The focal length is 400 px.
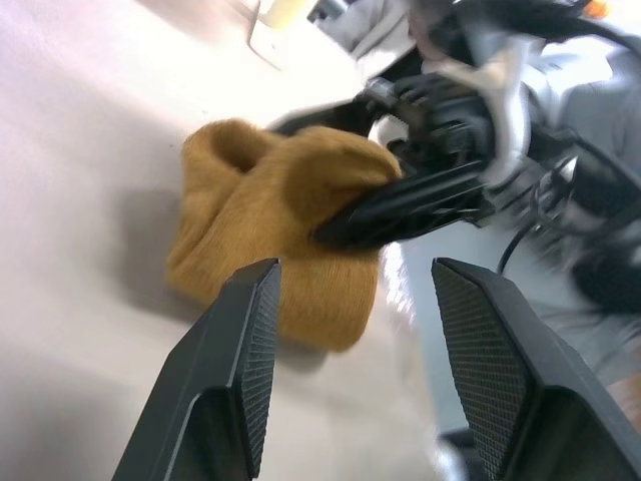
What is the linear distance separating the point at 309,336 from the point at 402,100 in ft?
0.36

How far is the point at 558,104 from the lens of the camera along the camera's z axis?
0.668 feet

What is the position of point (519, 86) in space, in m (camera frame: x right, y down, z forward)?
(0.086, -0.067, 0.169)

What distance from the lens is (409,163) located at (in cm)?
18.2

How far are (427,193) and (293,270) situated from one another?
5.9cm

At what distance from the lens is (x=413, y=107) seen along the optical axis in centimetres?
17.1

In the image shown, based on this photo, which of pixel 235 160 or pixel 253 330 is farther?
pixel 235 160

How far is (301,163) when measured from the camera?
0.15 m

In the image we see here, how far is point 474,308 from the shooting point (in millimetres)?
78

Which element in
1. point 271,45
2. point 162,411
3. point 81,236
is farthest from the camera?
point 271,45

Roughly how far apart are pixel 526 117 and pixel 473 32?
47 millimetres

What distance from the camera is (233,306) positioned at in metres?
0.07

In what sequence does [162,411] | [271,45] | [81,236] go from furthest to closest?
1. [271,45]
2. [81,236]
3. [162,411]

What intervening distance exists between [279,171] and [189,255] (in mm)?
46

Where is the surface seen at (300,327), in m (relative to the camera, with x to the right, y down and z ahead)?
(-0.008, 0.034, 0.159)

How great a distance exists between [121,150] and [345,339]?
0.422ft

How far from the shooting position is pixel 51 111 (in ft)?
0.54

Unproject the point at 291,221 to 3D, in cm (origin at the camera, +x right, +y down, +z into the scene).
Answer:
(-1.1, -0.8, 15.6)

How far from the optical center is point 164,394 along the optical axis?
0.06 meters

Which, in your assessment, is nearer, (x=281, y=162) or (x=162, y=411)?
(x=162, y=411)

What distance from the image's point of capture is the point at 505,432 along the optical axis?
6.5cm

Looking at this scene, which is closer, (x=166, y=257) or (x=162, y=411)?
(x=162, y=411)

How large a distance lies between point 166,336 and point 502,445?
10.9cm
